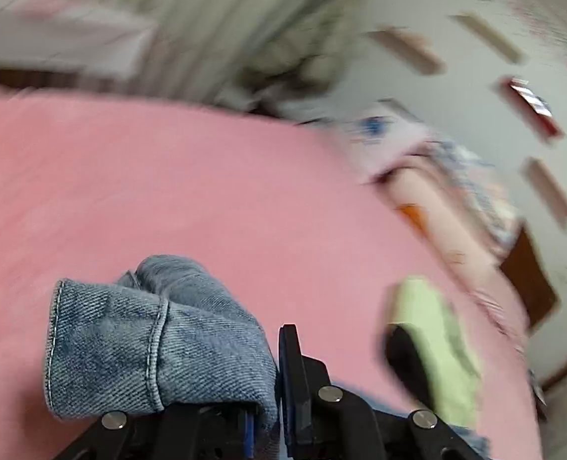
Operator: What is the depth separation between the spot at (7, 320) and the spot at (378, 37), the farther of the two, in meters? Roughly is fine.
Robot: 1.6 metres
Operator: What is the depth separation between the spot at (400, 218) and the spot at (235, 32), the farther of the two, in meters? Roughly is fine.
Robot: 0.2 metres
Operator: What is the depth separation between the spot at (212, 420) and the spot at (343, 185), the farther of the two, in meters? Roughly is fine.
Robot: 0.9 metres
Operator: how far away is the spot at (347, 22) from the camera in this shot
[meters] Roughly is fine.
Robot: 1.4 metres
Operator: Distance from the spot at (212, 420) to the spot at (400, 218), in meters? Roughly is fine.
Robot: 1.3 metres
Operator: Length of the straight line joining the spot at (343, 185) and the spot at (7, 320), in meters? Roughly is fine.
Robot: 0.9 metres
